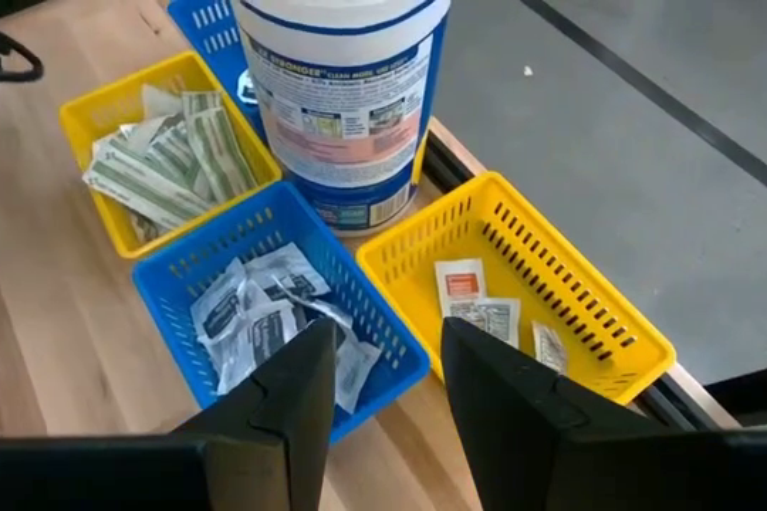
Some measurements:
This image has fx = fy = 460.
[request] How far in the gripper's pointing direction does the yellow bin at pixel x=482, y=222 lie beyond the fingertips? Tell me briefly.
[reply] 220 mm more.
[request] For the white printed packet at pixel x=283, y=264, what's the left/right correction for the gripper? Tell me briefly.
[reply] Maybe 59 mm left.
[request] how far sideways is the yellow bin at pixel x=482, y=222 from the tool tip
Tell me briefly.
[reply] Around 83 mm right.
